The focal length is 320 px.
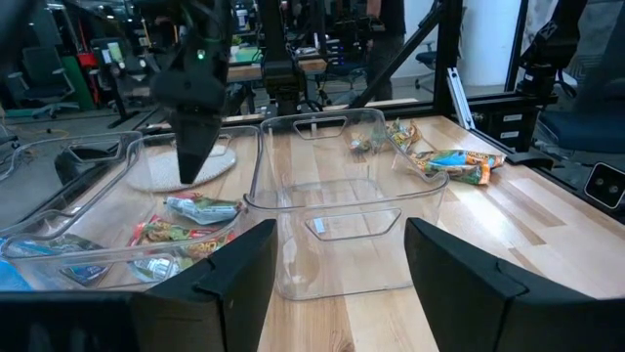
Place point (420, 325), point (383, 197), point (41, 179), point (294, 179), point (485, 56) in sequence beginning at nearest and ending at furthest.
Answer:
point (420, 325) < point (383, 197) < point (294, 179) < point (41, 179) < point (485, 56)

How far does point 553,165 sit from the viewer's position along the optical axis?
1.586 feet

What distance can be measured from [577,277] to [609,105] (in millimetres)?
1919

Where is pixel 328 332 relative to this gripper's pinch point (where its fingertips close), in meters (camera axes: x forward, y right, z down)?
(0.150, 0.001, 0.108)

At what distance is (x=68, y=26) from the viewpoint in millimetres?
3558

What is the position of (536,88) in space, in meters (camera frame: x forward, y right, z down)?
(0.765, 0.541, -0.221)

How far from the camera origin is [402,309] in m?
0.274

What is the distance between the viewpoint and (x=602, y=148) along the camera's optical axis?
58.51 inches

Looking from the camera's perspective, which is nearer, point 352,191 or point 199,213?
point 199,213

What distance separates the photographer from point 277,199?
460 mm

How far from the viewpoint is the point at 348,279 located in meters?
0.282

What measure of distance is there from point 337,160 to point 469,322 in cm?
50.2

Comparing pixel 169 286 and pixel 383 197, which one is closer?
pixel 169 286

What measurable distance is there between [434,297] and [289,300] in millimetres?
230

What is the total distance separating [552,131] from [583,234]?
1631 mm

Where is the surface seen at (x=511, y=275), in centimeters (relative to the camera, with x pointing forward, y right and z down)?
(6.6, 4.1, 2.0)

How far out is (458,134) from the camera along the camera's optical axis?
642mm

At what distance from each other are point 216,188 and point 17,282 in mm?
260

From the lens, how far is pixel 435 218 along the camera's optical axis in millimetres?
254

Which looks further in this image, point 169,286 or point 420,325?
point 420,325

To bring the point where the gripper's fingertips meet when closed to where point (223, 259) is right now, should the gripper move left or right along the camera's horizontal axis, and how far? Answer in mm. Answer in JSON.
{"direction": "left", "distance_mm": 32}

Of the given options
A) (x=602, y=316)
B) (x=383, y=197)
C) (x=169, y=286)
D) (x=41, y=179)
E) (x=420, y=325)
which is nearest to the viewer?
(x=602, y=316)

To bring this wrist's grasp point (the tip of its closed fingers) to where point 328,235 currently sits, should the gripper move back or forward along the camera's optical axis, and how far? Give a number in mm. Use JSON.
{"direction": "forward", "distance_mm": 141}

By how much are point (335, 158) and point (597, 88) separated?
1.815 metres

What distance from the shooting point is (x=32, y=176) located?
24.81 inches

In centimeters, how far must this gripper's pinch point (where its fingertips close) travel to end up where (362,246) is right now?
15.8

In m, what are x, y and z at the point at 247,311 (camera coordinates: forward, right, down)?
(0.074, -0.016, 0.031)
